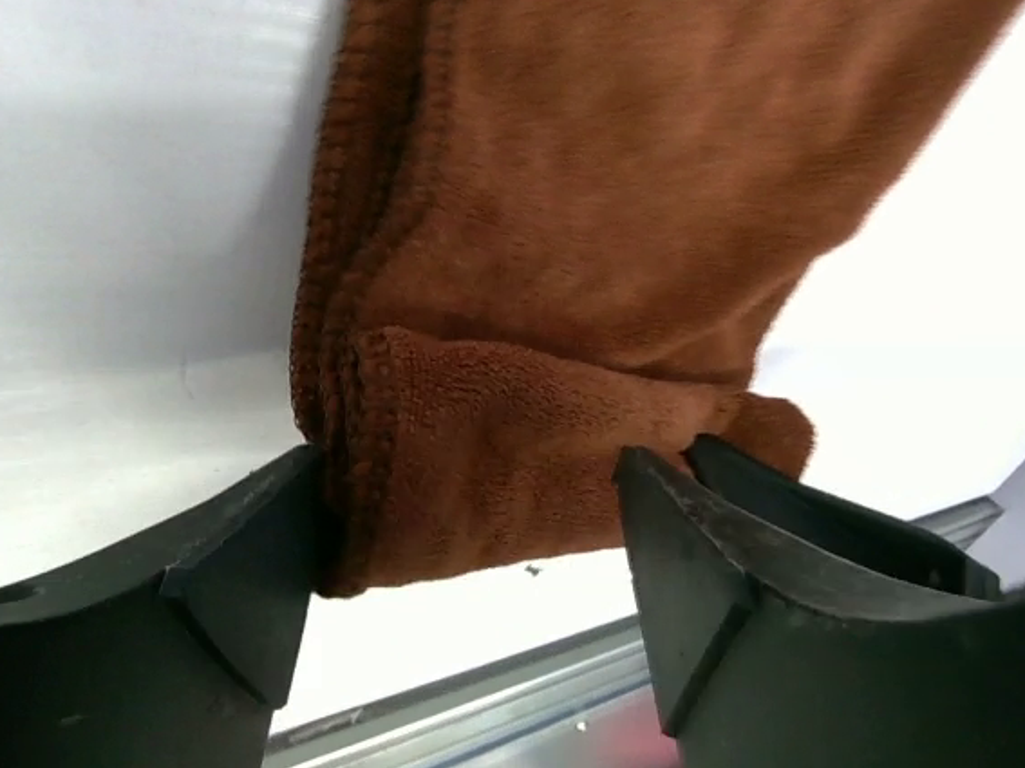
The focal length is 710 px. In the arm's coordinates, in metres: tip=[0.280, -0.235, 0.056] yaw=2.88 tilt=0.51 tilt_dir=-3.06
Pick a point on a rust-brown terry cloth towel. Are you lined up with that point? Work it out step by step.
Rust-brown terry cloth towel: at (597, 145)
Where the gripper would land: (472, 457)
Gap right in the image: about 0.049 m
Gap up in the image: about 0.044 m
Image right, in the arm's axes = (cos(yaw), sin(yaw)) = (cos(2.88), sin(2.88)) = (-0.966, 0.259)
Image up, in the arm's axes = (-sin(yaw), cos(yaw)) = (-0.259, -0.966)
Move = gap right * image right + gap up * image up = 0.049 * (-0.966, 0.259) + 0.044 * (-0.259, -0.966) = (-0.059, -0.030) m
New position = tip + move = (0.280, -0.235) + (-0.059, -0.030) = (0.221, -0.265) m
Length of the move = sqrt((-0.059)^2 + (-0.030)^2) = 0.066 m
Lined up (within 0.02 m)? 0.066 >= 0.02, so no
